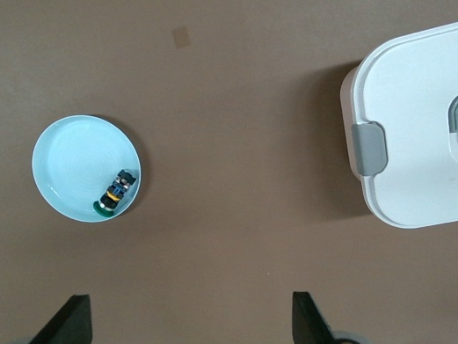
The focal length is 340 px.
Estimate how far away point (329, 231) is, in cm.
59.9
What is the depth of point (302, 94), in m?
0.55
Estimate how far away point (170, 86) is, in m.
0.55
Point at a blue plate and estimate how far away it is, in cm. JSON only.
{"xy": [73, 162], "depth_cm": 58.6}
